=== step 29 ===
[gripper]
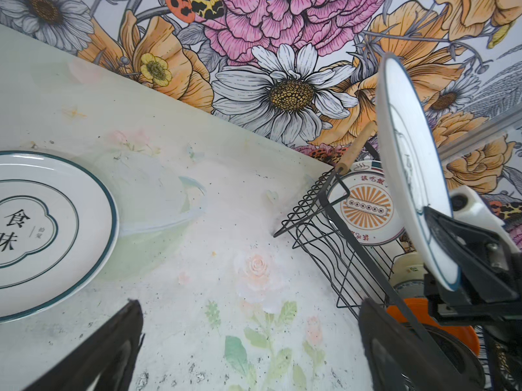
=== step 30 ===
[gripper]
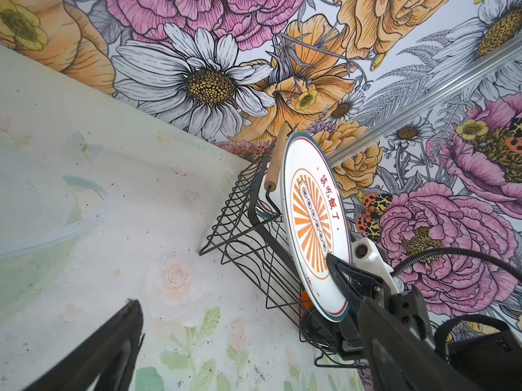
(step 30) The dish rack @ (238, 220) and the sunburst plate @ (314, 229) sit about 31.3 cm from each other.
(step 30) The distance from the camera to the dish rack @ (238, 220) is 53.5 cm.
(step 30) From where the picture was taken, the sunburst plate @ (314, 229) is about 24.4 cm away.
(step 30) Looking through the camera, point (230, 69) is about 43.6 cm away.
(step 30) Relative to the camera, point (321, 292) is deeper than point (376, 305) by 12.2 cm.
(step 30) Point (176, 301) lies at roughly 34.1 cm from the camera.
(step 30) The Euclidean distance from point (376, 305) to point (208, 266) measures 36.3 cm.
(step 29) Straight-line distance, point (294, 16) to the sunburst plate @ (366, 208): 40.3 cm.
